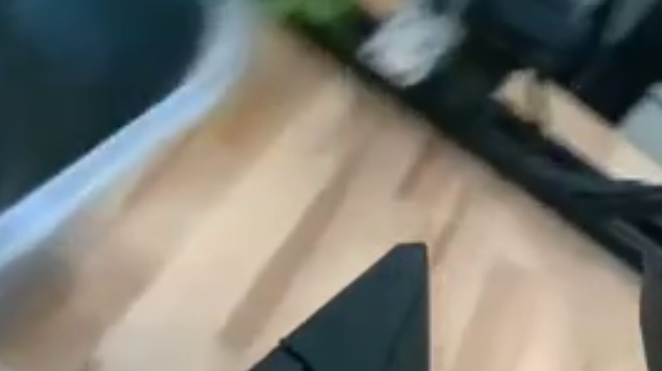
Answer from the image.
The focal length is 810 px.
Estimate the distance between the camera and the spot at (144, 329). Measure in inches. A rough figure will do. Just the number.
17

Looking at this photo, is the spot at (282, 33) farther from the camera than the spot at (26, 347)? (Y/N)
Y

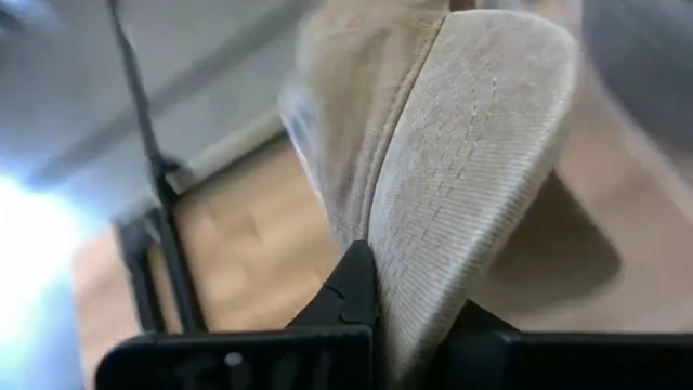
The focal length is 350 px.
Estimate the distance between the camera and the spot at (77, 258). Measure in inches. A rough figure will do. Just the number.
19

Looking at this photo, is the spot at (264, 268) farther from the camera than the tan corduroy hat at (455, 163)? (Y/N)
Y

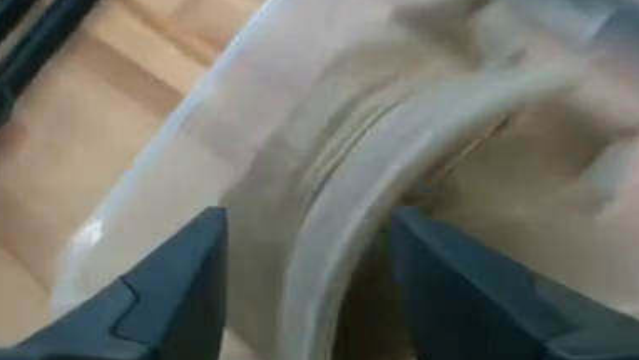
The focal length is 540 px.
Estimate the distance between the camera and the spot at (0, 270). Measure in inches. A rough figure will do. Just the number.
14

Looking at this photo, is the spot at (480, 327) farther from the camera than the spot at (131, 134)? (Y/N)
N

